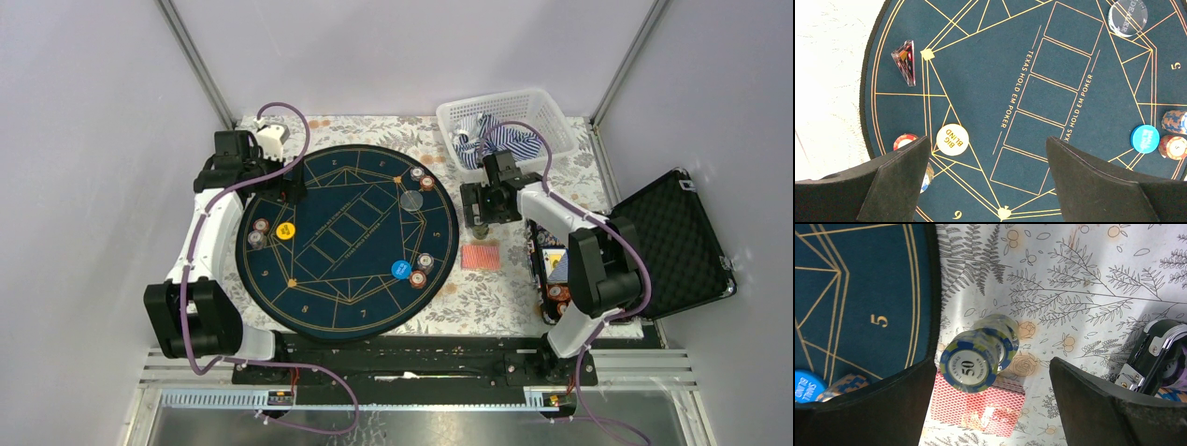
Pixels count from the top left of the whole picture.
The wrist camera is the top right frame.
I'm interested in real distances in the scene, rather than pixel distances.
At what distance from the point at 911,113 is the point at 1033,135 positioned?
0.653 feet

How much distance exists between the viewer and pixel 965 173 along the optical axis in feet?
1.061

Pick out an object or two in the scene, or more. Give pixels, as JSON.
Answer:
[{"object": "red-edged chip", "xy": [904, 140]}]

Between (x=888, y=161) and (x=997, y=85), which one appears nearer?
(x=888, y=161)

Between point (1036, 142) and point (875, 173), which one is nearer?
point (875, 173)

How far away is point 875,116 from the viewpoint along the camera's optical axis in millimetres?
307

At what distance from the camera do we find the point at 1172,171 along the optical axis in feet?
1.163

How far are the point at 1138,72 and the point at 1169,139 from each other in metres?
0.125

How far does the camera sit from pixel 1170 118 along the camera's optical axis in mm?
333

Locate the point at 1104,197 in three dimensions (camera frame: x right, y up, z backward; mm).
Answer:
(42, -32, -74)

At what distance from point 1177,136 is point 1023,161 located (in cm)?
26.7

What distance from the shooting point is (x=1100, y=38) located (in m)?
0.330

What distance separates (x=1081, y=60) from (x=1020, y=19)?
0.121m

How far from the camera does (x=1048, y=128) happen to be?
1.087 ft

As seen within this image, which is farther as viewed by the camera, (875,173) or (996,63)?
(996,63)

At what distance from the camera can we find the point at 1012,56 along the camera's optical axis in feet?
1.048

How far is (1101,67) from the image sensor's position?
33.3 cm

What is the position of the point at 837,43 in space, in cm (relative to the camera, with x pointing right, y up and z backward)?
(-23.6, 10.7, -30.0)
